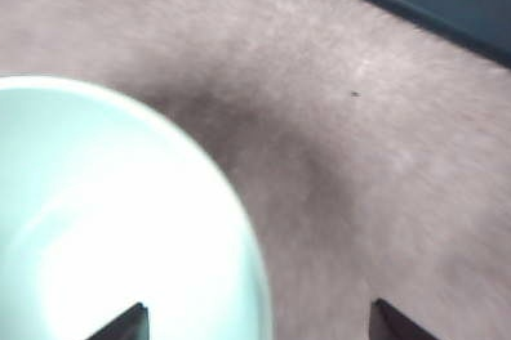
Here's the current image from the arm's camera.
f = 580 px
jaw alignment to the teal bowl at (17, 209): left by 0.073 m / up by 0.001 m
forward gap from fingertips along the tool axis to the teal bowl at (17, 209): 0.056 m
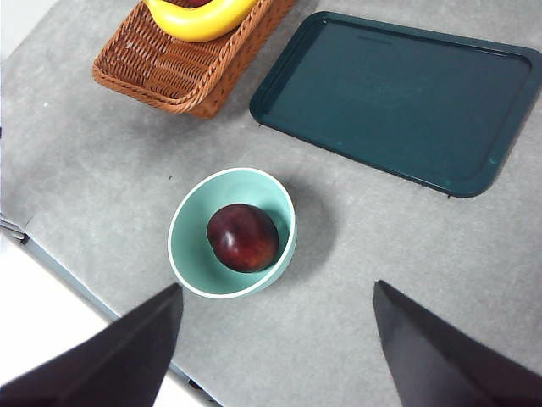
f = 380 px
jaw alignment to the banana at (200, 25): left by 0.095 m / up by 0.105 m
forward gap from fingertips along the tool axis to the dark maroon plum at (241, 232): 0.188 m
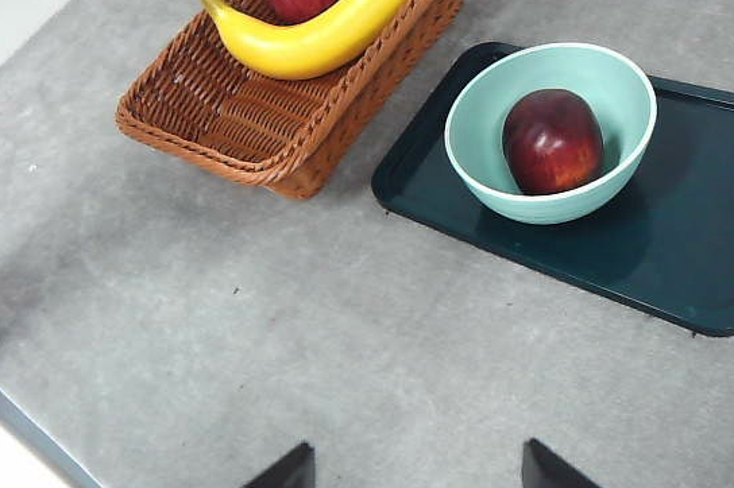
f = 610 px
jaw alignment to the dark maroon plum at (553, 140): right by 0.078 m / up by 0.039 m
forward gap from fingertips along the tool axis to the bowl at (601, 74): 0.295 m
